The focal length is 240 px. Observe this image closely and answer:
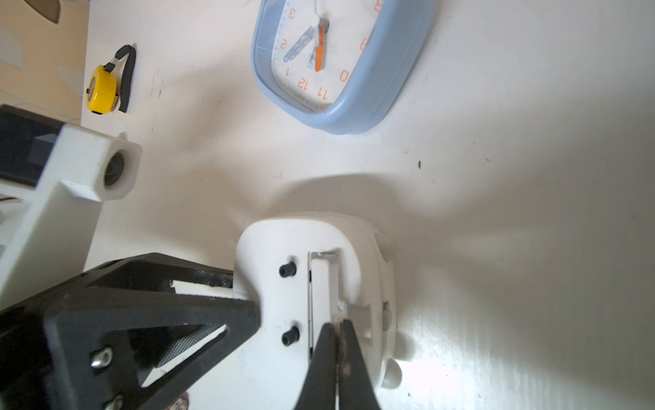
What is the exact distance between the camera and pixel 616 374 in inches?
3.55

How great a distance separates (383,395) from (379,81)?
0.15m

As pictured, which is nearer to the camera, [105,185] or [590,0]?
[590,0]

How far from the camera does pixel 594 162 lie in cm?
9.3

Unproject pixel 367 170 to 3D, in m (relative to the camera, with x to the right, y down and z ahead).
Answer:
(0.024, -0.019, 0.142)

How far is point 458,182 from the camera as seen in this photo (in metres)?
0.12

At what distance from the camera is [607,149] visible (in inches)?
3.60

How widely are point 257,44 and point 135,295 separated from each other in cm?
14.1

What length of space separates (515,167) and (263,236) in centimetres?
12.6

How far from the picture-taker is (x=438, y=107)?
0.12m

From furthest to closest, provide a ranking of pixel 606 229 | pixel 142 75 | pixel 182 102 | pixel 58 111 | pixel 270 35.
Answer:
pixel 58 111
pixel 142 75
pixel 182 102
pixel 270 35
pixel 606 229

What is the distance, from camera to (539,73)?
102 mm

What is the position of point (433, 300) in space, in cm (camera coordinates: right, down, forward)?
(5.4, 4.5, 12.4)

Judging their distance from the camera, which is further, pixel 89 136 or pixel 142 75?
pixel 142 75

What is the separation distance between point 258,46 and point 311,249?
121 millimetres

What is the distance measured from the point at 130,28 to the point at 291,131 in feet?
1.27

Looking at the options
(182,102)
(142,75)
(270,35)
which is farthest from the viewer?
(142,75)

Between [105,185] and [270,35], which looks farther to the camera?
[270,35]

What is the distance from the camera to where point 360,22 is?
114 millimetres

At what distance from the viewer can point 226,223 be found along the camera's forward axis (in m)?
0.21

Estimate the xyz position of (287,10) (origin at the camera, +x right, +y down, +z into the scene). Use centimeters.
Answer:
(-2.4, -10.7, 14.1)

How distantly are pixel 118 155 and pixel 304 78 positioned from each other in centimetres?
10.6

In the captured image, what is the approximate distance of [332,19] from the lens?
0.12 meters
